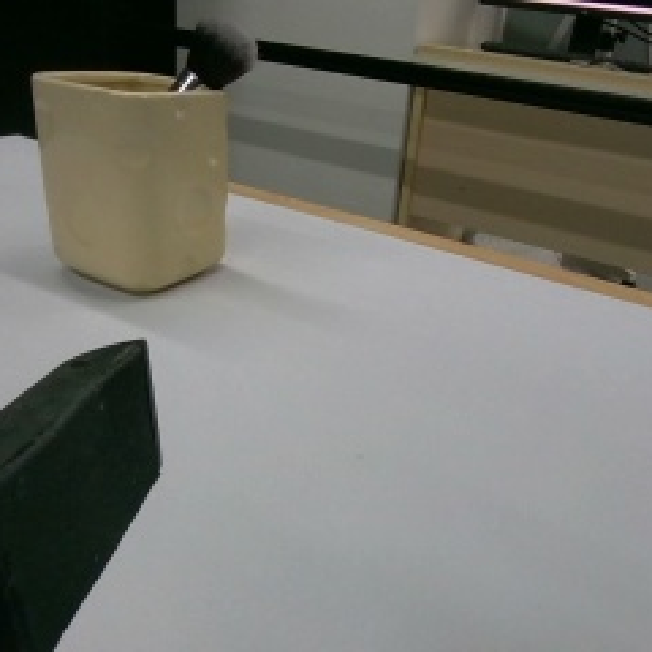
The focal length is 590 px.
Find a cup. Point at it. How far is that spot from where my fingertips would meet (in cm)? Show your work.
Where the fingertips would meet: at (420, 360), depth ≈ 11.2 cm
Cup: at (134, 177), depth ≈ 30.1 cm
Forward = object depth - fingertip depth = 30.1 - 11.2 = 18.9 cm
Right of the fingertips ≈ -13.1 cm
Down from the fingertips ≈ -8.2 cm
Distance = √(forward² + right² + down²) = √(18.9² + (-13.1)² + (-8.2)²) = 24.4 cm
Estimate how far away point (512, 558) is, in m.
0.19
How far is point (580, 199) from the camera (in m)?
1.40
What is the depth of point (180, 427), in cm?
23.5
